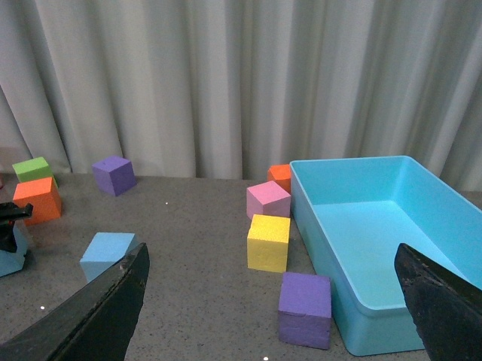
Query: Is the gripper currently to the right of the purple cube near (305, 297), so that it must move left?
Result: No.
Query: Gripper frame: the purple cube near (305, 297)'s up/down offset from the tool axis?
Result: Around 8.6 inches down, I think.
Query: How far back from the lens is the purple cube near (305, 297)?
Result: Close to 13.7 inches.
